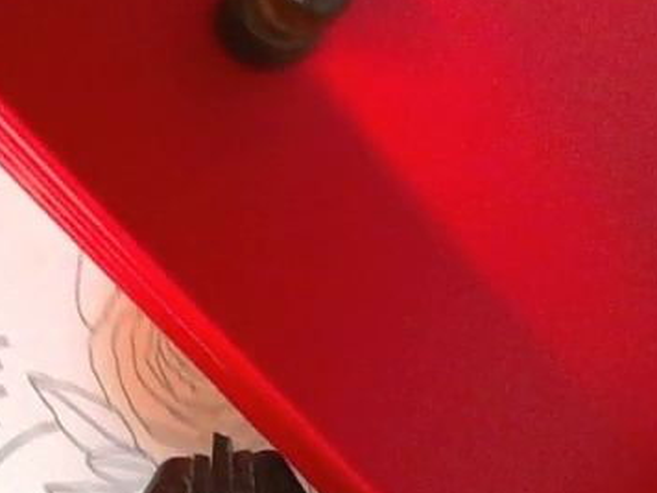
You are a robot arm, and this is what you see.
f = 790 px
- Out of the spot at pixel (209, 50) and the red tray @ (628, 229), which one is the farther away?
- the red tray @ (628, 229)
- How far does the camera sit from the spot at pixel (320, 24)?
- 10.9 cm
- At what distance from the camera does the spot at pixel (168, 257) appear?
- 11.7 cm
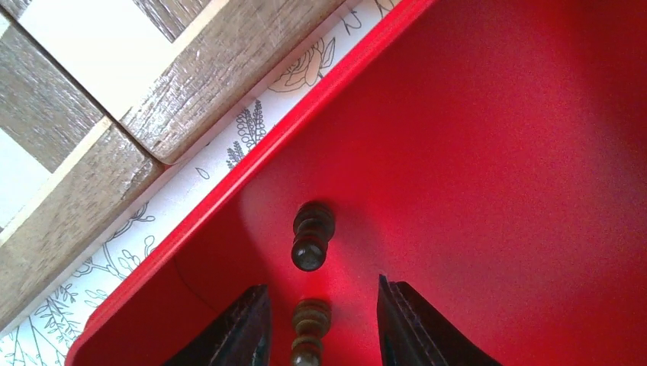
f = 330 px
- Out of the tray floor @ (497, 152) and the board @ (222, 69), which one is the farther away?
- the tray floor
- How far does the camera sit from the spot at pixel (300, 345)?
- 11.5 cm
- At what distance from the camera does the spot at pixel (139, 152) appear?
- 9.5 cm
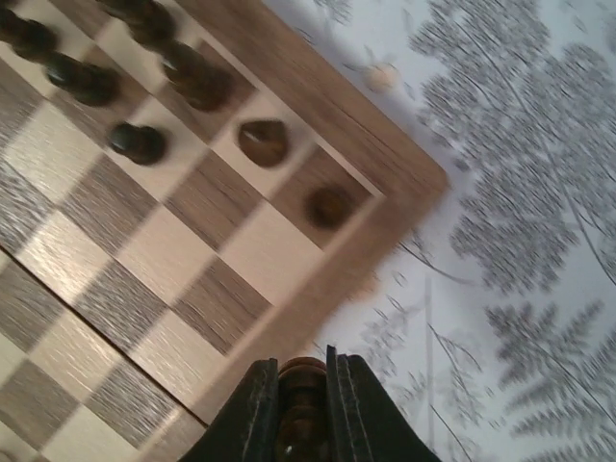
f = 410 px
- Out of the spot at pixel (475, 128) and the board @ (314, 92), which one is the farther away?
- the spot at pixel (475, 128)
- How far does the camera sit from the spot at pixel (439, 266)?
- 19.3 cm
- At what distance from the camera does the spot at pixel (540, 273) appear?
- 19.4 cm
